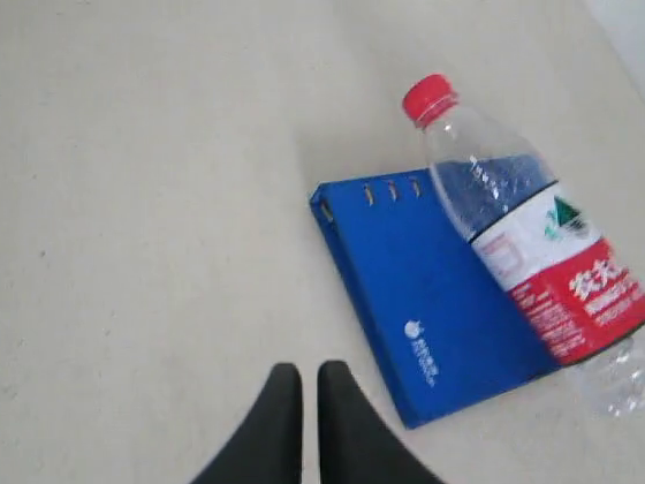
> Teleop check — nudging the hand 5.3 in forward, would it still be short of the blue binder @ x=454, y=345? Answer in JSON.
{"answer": true}
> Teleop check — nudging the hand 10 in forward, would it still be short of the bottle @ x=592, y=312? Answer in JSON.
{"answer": false}
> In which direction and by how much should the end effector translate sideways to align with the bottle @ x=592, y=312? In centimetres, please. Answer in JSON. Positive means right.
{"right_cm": 14.8}
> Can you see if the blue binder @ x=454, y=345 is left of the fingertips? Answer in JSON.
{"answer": false}
